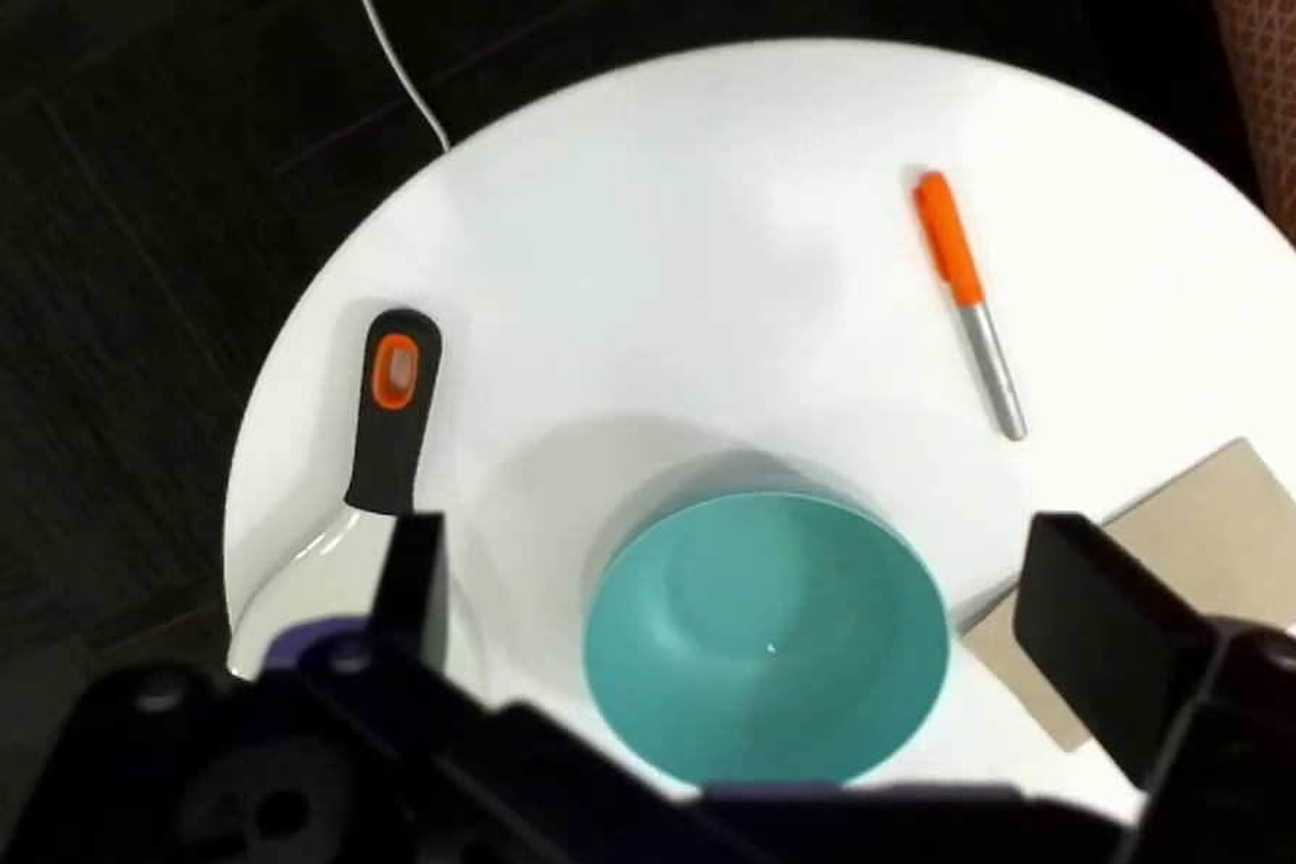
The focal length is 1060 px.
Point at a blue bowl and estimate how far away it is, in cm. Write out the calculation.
Location: (770, 613)
Edges: (584, 639), (948, 635)
Size in the image = √((948 − 584)² + (639 − 635)²) = 364 px
True size ≈ 18.3 cm
Depth = focal length × true size / size in the image = 1060 × 18.3 / 364 = 53.3 cm
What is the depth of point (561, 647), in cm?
60.8
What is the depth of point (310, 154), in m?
1.221
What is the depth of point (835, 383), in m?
0.534
